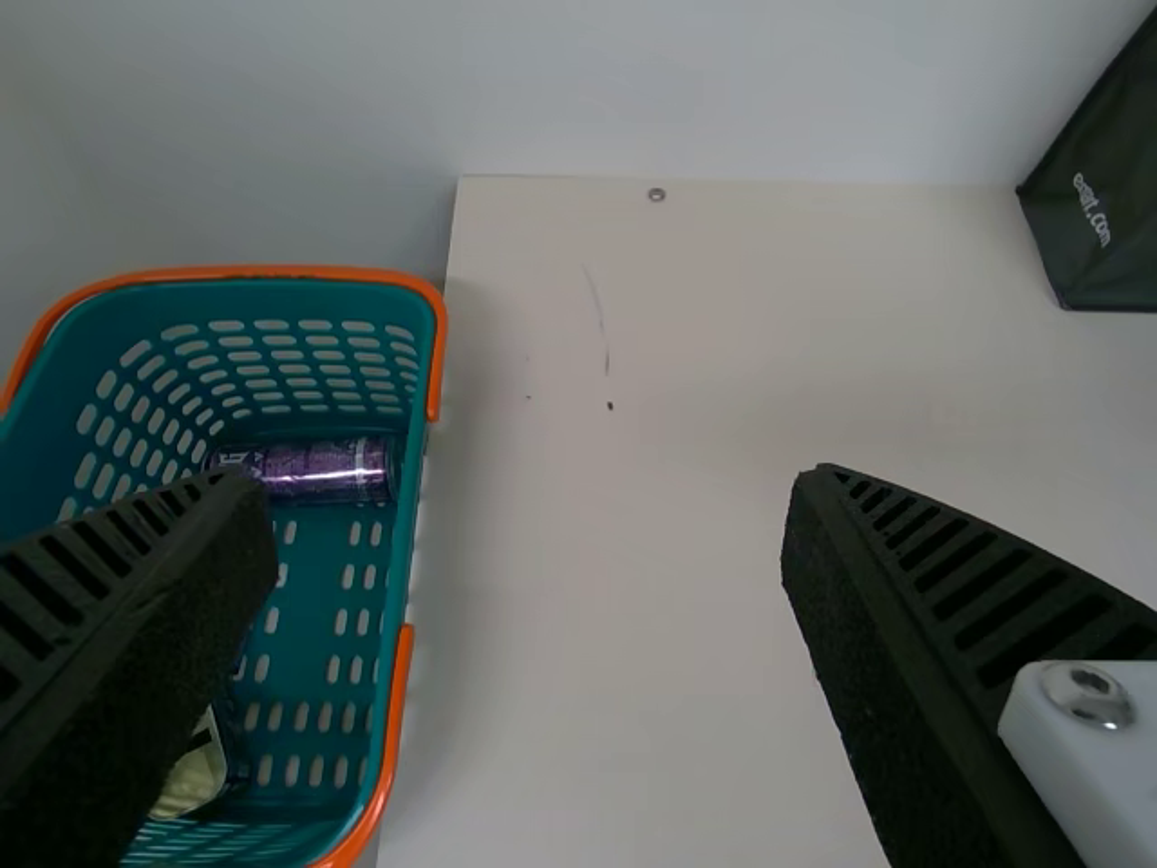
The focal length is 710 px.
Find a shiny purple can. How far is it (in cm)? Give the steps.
Location: (358, 469)
Endpoints: (304, 444), (306, 503)
Size in the image = sqrt((306 - 304)**2 + (503 - 444)**2) = 59 px
Physical size ~ 4.9 cm
Depth = focal length * physical size / size in the image = 710 * 4.9 / 59 = 59.0 cm
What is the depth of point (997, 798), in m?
0.06
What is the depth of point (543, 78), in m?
0.53
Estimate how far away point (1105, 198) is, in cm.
51.8
